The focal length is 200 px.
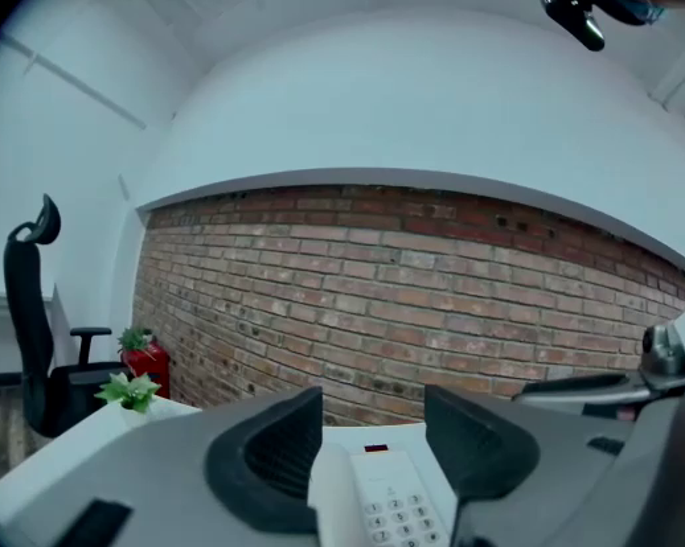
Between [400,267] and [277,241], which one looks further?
[277,241]

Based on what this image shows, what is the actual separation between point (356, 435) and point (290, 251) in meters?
0.621

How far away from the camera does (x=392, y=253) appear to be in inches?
24.15

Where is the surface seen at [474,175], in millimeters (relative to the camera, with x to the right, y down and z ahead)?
(338, -272, 437)

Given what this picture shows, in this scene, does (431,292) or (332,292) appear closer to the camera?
(431,292)

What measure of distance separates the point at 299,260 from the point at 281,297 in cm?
15.0

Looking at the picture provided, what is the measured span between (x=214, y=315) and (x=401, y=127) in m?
1.026

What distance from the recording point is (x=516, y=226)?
492 mm

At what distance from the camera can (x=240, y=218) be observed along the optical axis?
2.884ft

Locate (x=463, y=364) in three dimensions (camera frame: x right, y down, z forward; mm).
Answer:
(348, 263, 478)

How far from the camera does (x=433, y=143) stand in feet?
1.608

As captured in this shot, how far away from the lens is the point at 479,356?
468 millimetres

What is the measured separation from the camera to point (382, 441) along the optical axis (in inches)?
13.17

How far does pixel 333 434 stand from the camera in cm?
35.4

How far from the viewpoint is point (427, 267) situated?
568mm

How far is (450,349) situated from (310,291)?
0.488m

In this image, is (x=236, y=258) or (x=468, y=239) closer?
(x=468, y=239)
